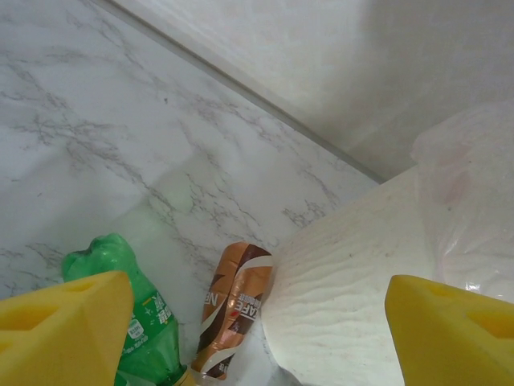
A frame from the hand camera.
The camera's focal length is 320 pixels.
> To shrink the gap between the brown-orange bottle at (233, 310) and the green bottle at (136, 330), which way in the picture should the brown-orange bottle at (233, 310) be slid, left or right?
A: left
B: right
A
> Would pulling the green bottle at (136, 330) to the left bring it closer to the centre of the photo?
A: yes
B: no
B
